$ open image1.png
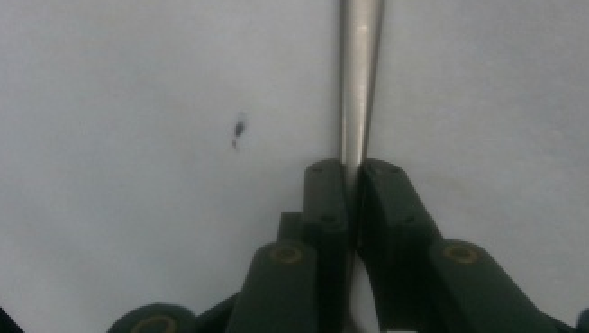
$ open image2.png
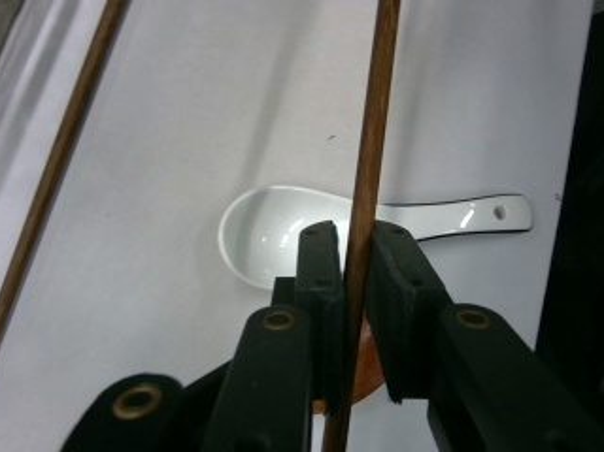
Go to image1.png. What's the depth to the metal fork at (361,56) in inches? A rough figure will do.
Roughly 4 inches.
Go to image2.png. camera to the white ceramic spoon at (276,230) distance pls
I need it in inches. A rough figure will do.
Roughly 6 inches.
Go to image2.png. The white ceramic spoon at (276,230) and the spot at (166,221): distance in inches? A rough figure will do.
Roughly 2 inches.
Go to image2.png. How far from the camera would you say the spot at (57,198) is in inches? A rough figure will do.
Roughly 7 inches.
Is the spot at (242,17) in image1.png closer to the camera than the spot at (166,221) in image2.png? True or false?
True.
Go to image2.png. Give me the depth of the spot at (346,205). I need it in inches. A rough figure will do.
Roughly 7 inches.
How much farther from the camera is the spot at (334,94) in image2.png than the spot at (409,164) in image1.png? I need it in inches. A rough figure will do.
3 inches.
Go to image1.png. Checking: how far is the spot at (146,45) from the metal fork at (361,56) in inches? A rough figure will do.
Roughly 2 inches.
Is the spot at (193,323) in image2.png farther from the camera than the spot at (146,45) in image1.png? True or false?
True.
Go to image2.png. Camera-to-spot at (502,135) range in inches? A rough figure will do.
Roughly 7 inches.
